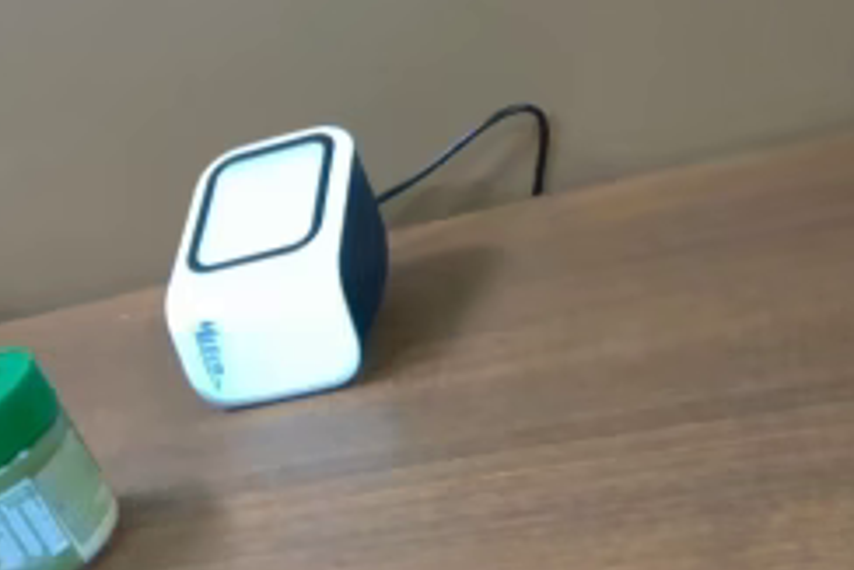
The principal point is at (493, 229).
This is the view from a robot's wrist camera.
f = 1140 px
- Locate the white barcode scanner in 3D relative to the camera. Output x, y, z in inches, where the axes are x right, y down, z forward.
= [-3.8, 0.4, 20.6]
